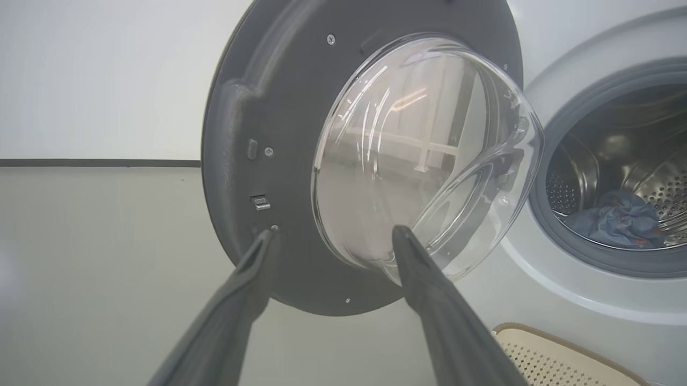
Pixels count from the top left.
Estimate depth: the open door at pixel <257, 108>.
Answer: About 19.7 centimeters.
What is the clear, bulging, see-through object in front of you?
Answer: It is the transparent window of a washing machine door.
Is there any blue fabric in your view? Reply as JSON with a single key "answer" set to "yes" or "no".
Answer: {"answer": "yes"}
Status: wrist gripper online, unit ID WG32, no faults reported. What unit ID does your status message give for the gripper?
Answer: WG32
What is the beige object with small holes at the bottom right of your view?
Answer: It looks like part of a perforated plastic basket.
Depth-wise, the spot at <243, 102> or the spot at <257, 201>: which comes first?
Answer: The spot at <243, 102>.
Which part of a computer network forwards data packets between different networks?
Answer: A router
